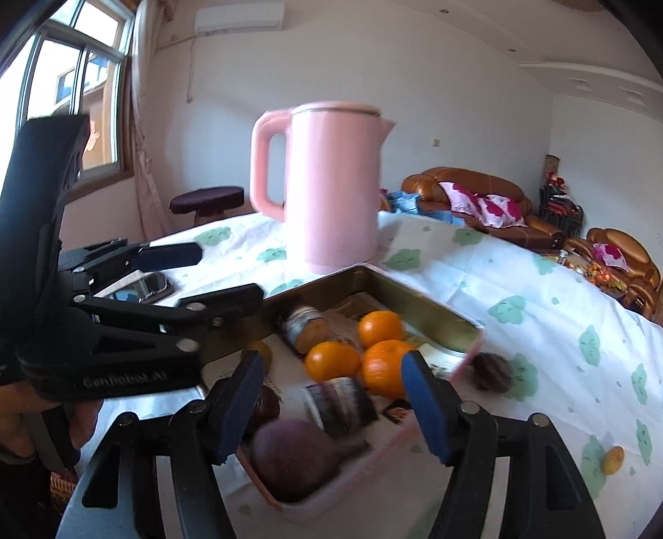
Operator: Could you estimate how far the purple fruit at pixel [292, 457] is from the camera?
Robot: 9.3 centimetres
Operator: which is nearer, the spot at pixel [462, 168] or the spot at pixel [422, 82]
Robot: the spot at pixel [422, 82]
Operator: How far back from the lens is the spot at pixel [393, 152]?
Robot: 246.0 centimetres
